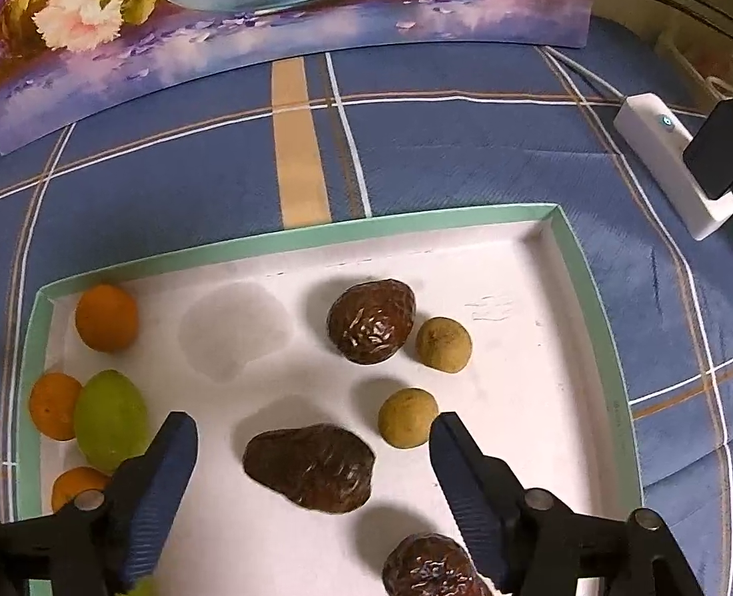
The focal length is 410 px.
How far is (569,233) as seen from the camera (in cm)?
19.0

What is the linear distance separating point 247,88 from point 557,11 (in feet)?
0.94

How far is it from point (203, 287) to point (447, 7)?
0.29 meters

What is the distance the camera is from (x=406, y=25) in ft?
0.93

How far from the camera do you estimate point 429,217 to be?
19.5 centimetres

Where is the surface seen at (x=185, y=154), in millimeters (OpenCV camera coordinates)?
(-121, -100, 248)

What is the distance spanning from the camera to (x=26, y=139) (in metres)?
0.27

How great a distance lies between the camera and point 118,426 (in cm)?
15.1

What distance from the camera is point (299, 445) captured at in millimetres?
154

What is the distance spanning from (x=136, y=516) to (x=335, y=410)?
127 mm

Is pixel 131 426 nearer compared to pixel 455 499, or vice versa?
pixel 455 499

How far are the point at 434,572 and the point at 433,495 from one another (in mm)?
42

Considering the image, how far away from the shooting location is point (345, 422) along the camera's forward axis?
0.18m

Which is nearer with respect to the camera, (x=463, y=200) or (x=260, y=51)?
(x=463, y=200)

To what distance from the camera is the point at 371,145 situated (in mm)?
242

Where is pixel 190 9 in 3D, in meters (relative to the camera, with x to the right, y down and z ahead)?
(-0.126, -0.227, 0.237)

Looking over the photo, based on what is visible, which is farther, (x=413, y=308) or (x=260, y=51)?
(x=260, y=51)

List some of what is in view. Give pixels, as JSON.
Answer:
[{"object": "white power strip", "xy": [673, 161]}]
